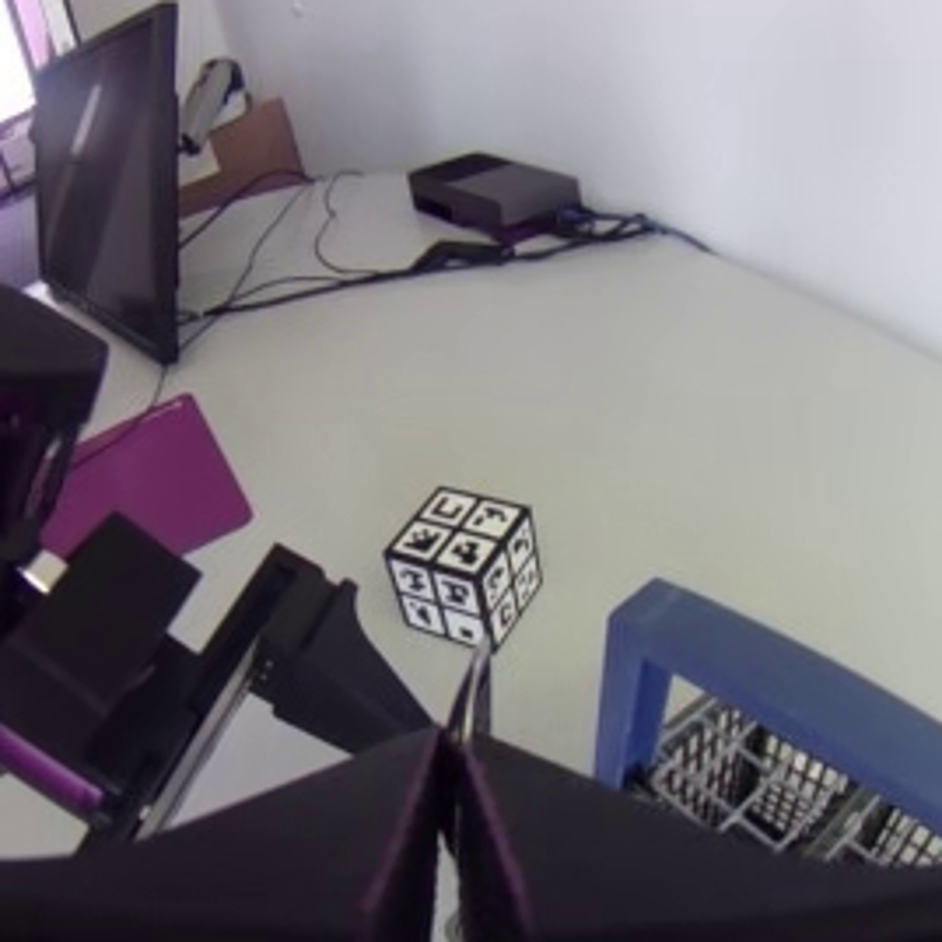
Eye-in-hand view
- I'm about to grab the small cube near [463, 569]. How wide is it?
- 9.1 centimeters
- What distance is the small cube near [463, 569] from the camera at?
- 40.6 centimeters
